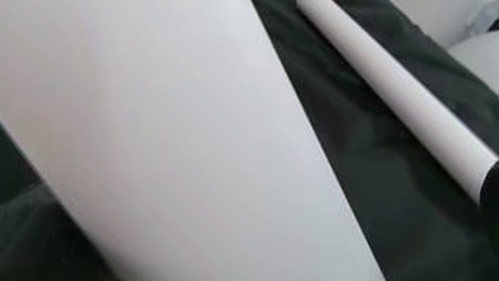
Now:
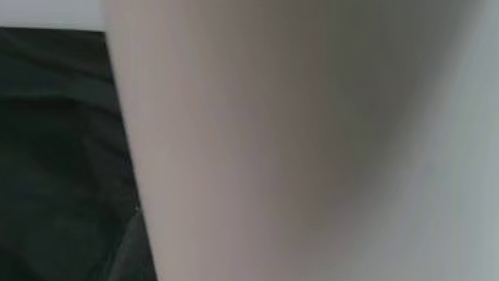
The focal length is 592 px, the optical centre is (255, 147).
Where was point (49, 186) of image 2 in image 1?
hidden
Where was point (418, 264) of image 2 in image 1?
out of view
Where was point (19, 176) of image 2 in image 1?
out of view
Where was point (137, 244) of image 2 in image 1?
on the gripper
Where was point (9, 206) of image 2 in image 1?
out of view
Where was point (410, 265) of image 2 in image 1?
out of view
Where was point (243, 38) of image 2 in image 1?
out of view
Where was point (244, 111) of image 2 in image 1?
out of view
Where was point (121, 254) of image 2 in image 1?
on the gripper
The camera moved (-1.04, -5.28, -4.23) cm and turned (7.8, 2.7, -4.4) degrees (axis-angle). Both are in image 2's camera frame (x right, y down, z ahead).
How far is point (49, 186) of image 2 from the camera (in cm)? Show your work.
Match in image 1: hidden, so can't triangulate
Depth by eye ≈ 41.9 cm
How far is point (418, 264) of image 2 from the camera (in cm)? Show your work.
Match in image 1: out of view, so can't triangulate
Depth by eye ≈ 5.7 cm
